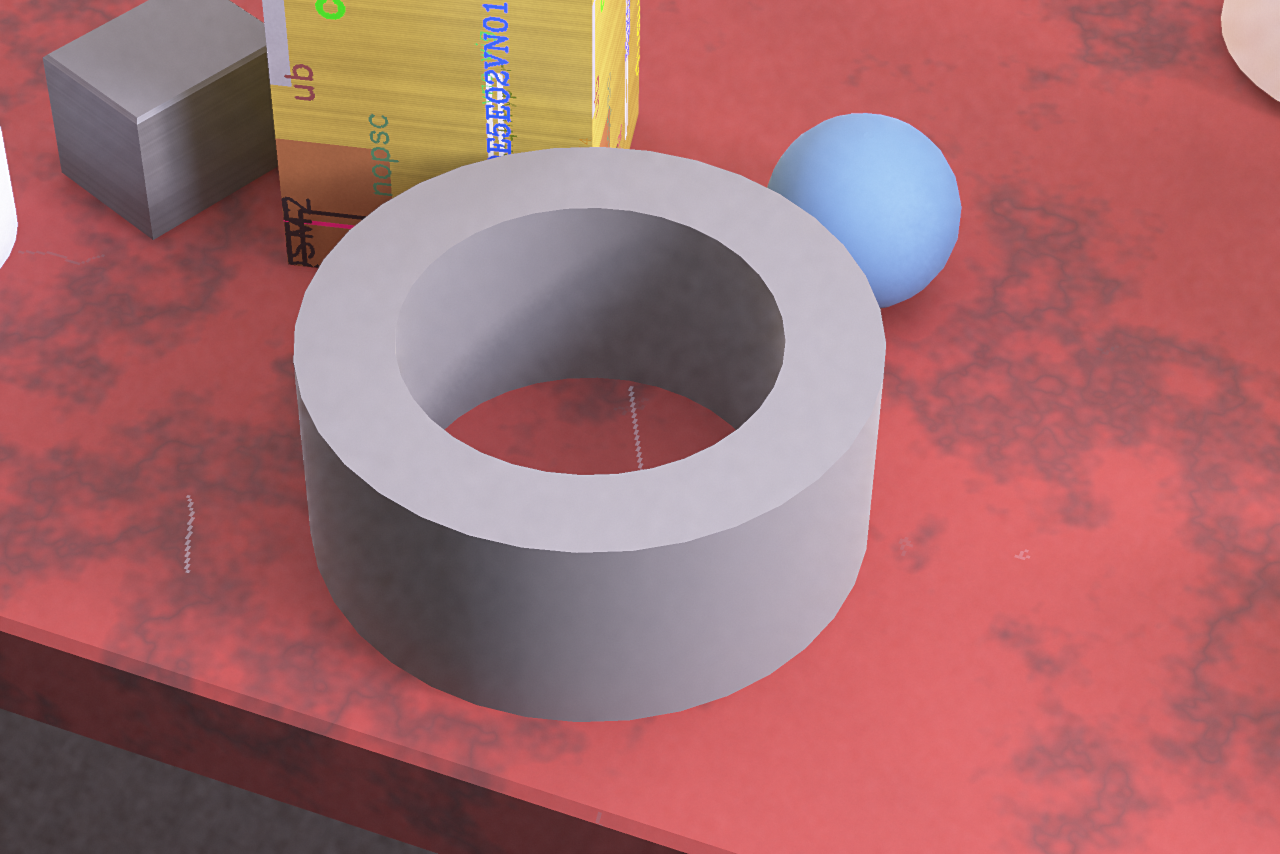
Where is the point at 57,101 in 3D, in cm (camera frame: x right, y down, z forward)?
(-13.1, -7.3, 65.2)

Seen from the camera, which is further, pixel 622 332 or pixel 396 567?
pixel 622 332

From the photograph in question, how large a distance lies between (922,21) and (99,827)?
824 millimetres

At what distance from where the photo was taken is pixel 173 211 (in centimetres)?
65.3

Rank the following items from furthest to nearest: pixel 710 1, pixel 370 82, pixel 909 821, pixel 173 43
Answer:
pixel 710 1
pixel 173 43
pixel 370 82
pixel 909 821

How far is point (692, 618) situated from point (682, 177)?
0.104 m

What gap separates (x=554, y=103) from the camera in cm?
60.4

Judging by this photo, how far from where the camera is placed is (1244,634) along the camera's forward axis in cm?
57.5

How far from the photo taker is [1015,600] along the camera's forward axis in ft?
1.906

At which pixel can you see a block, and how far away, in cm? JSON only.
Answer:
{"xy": [164, 109], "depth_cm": 63.4}

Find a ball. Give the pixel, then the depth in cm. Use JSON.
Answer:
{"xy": [876, 198], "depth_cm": 61.1}

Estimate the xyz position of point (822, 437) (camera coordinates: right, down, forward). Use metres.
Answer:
(0.034, 0.002, 0.545)

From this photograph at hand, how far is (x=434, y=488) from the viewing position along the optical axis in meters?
0.534

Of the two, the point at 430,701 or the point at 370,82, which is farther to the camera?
the point at 370,82

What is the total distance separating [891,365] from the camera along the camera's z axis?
629 millimetres

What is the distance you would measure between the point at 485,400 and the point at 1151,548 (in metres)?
0.143

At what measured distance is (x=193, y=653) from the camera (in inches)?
22.37

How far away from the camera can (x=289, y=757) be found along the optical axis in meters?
0.566

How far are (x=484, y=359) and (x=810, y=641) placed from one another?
95 millimetres
